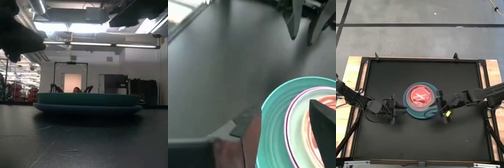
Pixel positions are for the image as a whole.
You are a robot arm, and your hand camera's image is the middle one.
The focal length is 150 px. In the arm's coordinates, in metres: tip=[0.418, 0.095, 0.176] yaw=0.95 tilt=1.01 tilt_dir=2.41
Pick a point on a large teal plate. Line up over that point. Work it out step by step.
Large teal plate: at (276, 116)
Where the gripper would land: (259, 152)
Error right in the image ≈ 0.024 m
Error up in the image ≈ 0.055 m
Image right, in the arm's axes = (cos(yaw), sin(yaw)) = (cos(0.95), sin(0.95)) = (0.582, 0.813)
Image up, in the arm's axes = (-sin(yaw), cos(yaw)) = (-0.813, 0.582)
Move = error right × image right + error up × image up = 0.024 × (0.582, 0.813) + 0.055 × (-0.813, 0.582) = (-0.031, 0.052) m
Target = tip + move = (0.418, 0.095) + (-0.031, 0.052) = (0.387, 0.147) m
Distance to move = √((-0.031)² + 0.052²) = 0.061 m
Lined up before moving (within 0.02 m)? 0.061 ≥ 0.02, so no
